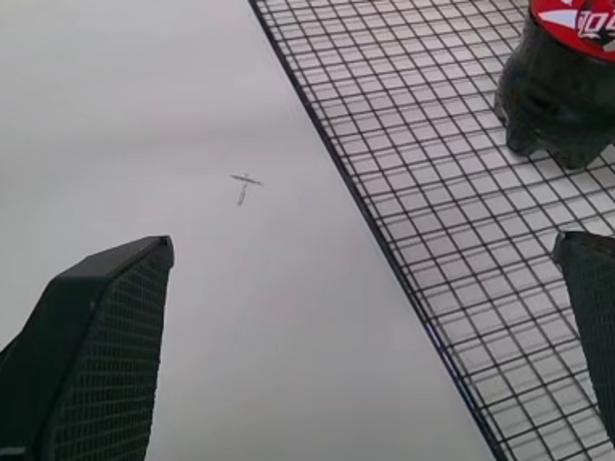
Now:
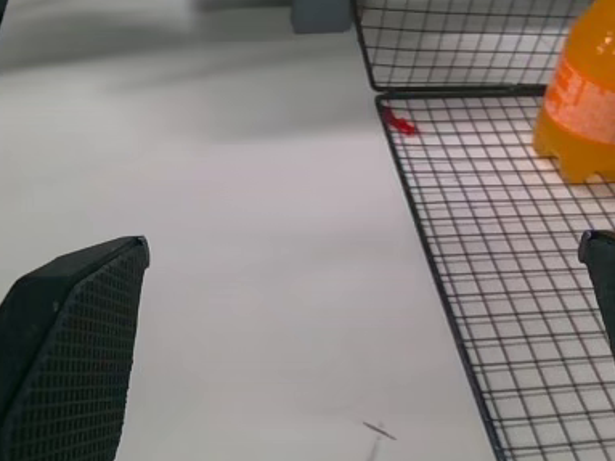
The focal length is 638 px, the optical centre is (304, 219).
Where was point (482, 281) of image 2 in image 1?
[323, 57]
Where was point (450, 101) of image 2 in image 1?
out of view
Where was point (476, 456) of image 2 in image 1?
[330, 185]
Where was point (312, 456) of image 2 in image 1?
[189, 205]
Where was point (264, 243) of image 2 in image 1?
[117, 48]
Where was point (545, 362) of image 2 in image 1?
[382, 111]
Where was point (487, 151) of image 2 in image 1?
out of view
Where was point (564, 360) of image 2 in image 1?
[398, 107]
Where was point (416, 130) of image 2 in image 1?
out of view
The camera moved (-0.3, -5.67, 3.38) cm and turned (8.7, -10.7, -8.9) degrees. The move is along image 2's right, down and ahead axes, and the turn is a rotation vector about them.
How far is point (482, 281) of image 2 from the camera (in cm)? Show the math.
Same point in image 1: (323, 57)
Lens distortion: small
Without the rotation = (323, 57) rotated by (-8.7, 10.7, 8.9) degrees = (460, 168)
Disparity in y = 168 − 281 = -113 px
Pixels from centre = 168 − 219 = -51 px
Depth = (focal length × move down − pixels from centre × move ahead) ÷ disparity = (638 × (-5.67) − (-51) × 3.38) ÷ (-113) = (-3617.46 − (-172.38)) ÷ (-113) = -3445.08 ÷ (-113) = 30.5 cm
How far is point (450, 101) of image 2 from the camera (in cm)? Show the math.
Same point in image 1: out of view, so can't triangulate
Estimated depth ≈ 41.3 cm
